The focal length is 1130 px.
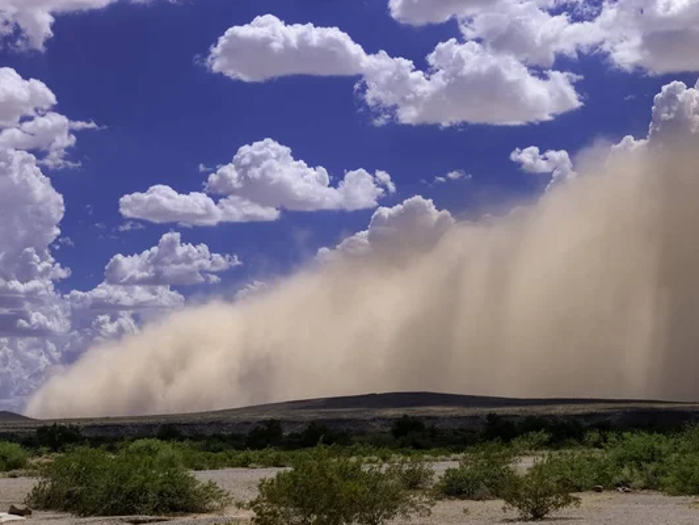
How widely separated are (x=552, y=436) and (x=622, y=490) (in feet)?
134

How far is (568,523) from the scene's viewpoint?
2798 centimetres

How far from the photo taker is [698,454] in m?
37.8

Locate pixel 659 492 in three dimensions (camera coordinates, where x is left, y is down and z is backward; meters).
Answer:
(-10.53, 7.83, -38.22)

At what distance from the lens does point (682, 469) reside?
117 feet

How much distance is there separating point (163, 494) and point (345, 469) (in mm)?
11873

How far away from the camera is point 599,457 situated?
44.4m

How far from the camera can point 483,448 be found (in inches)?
1595

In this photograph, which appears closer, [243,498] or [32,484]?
[243,498]

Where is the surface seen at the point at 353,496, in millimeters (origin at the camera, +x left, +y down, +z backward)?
(-82, 4843, -23313)

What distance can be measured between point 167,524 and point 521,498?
946cm

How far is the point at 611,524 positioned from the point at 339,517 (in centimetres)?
756

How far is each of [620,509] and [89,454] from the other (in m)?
16.2

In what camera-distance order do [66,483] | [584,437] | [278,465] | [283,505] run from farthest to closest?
1. [584,437]
2. [278,465]
3. [66,483]
4. [283,505]

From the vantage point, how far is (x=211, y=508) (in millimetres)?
34961

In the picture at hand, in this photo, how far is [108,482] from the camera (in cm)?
3375

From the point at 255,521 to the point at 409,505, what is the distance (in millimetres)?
5894

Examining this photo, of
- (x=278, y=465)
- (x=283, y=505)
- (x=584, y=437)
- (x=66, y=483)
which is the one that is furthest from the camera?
(x=584, y=437)

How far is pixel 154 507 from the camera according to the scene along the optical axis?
33.7 metres

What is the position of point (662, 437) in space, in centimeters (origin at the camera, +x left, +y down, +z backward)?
(-1265, 706, -4532)

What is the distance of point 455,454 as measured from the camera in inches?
2620

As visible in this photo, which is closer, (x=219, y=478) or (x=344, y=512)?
(x=344, y=512)
